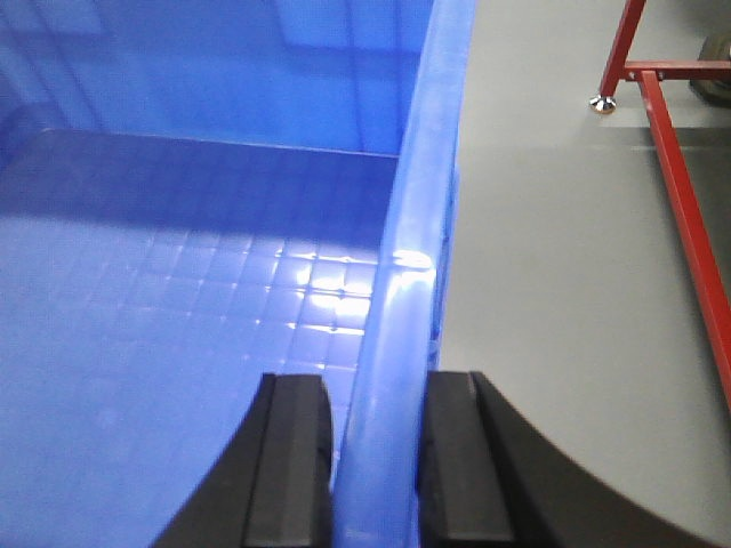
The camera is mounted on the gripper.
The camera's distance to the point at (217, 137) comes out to 38.2cm.
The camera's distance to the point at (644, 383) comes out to 110.5cm.
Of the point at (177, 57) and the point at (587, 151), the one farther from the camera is the point at (587, 151).
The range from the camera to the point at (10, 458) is 25.7cm.
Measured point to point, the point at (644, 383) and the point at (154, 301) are 104.7cm apart.
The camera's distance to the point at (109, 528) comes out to 24.9cm.
